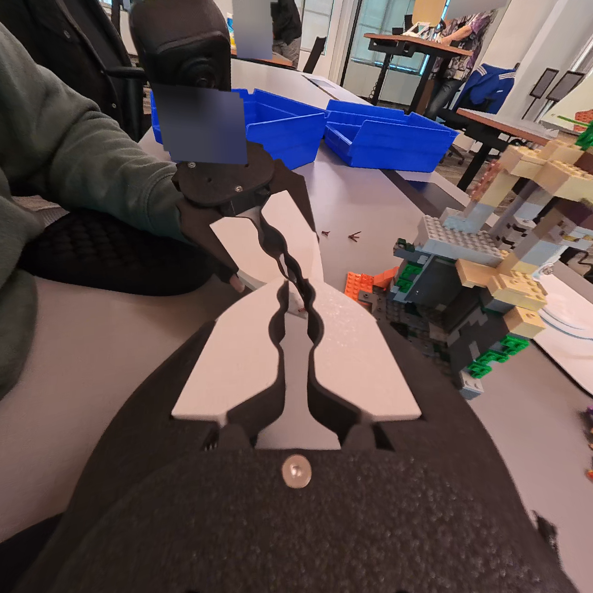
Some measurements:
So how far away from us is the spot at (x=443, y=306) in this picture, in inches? I'd estimate 11 in.
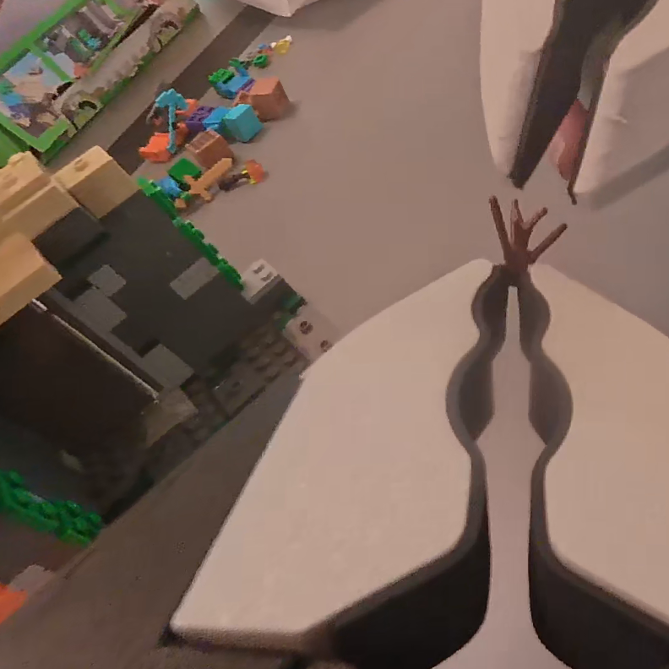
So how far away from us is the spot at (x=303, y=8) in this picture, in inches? I'd estimate 20 in.
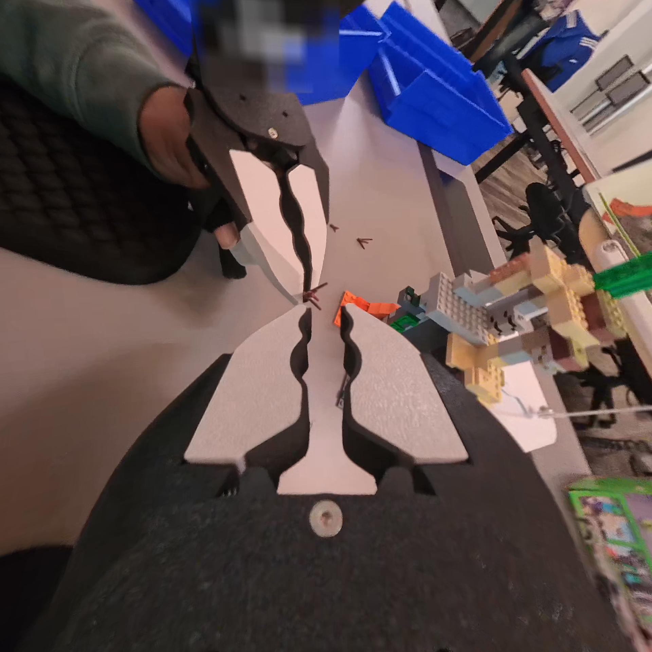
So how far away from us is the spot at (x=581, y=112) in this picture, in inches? I'd estimate 149 in.
